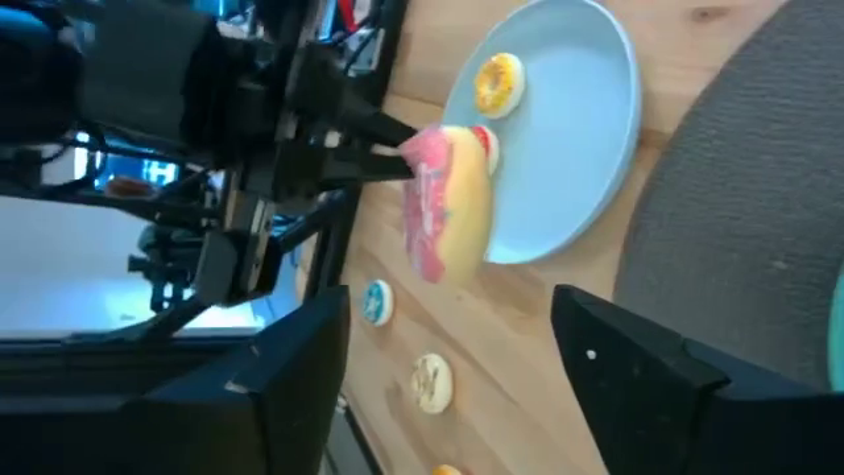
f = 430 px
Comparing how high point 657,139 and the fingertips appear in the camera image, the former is higher.
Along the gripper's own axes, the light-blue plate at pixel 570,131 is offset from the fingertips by 8.8 cm to the right, 2.1 cm up and 19.2 cm forward.
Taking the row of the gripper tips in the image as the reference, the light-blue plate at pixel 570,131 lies above it.
